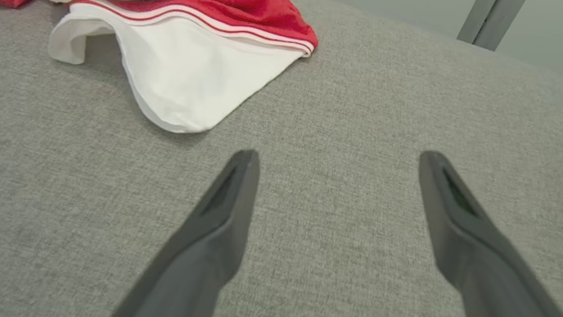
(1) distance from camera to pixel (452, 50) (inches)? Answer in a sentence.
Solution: Pixel (452, 50) sits 14.1 inches from the camera.
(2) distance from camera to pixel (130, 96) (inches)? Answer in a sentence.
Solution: Pixel (130, 96) sits 8.9 inches from the camera.
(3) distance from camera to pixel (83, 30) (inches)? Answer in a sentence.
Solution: Pixel (83, 30) sits 8.6 inches from the camera.
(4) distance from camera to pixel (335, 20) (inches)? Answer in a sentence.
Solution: Pixel (335, 20) sits 13.6 inches from the camera.
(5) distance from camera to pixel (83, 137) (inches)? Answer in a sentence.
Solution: Pixel (83, 137) sits 7.9 inches from the camera.
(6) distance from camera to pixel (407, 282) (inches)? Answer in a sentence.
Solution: Pixel (407, 282) sits 6.9 inches from the camera.
